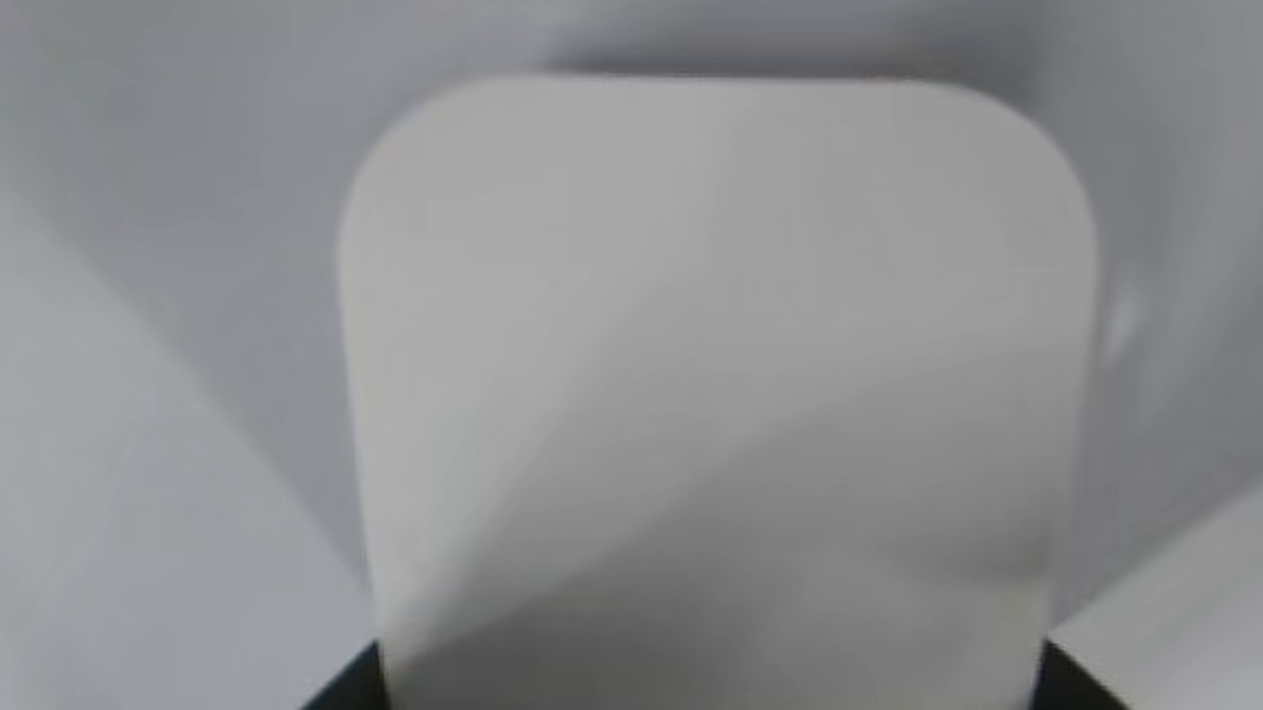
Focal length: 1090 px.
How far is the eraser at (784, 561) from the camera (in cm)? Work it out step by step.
Physical span ≈ 5.9 cm
Opposite edges: (369, 561), (1048, 561)
Span in pixels = 1048 − 369 = 679 px
Depth = focal length × physical span / span in pixels = 1090 × 5.9 / 679 = 9.5 cm
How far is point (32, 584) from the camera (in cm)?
13.5
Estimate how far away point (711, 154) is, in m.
0.083
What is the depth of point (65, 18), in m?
0.103
